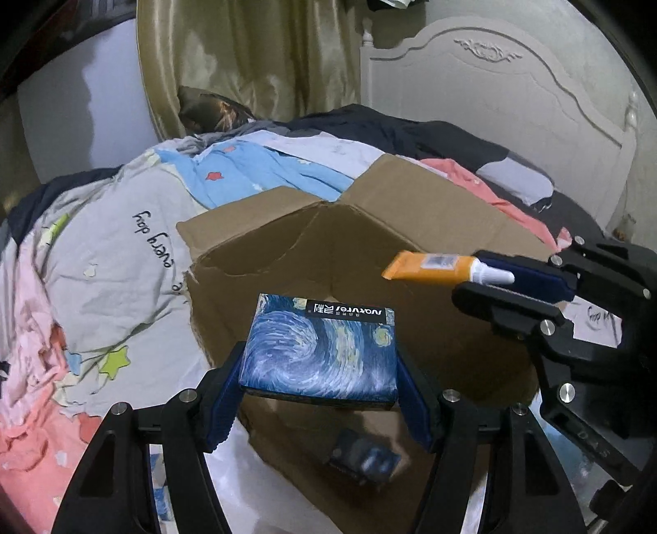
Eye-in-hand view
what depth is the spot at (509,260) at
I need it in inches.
3.7 in
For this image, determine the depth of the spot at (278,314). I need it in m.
0.108 m
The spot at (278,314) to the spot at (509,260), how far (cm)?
11.0 cm
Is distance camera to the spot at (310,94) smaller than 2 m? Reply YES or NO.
YES
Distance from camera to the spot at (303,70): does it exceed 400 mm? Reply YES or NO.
YES
